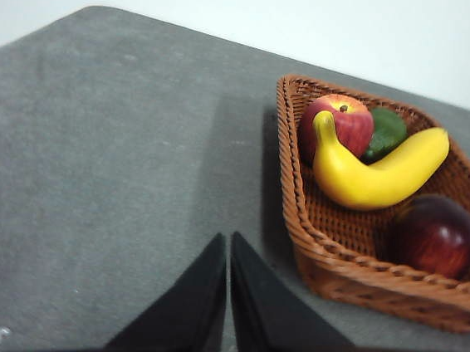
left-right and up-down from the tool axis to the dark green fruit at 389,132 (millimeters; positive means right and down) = [163, 44]
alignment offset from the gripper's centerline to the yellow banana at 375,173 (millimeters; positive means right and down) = [122, 55]
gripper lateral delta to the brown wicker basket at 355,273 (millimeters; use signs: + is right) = 69
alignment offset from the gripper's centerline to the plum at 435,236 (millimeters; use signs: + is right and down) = [138, 71]
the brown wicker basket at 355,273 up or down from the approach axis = down
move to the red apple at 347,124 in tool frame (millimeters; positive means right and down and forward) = [106, 24, 223]
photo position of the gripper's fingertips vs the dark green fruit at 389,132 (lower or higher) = lower
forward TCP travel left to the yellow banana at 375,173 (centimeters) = 18.5
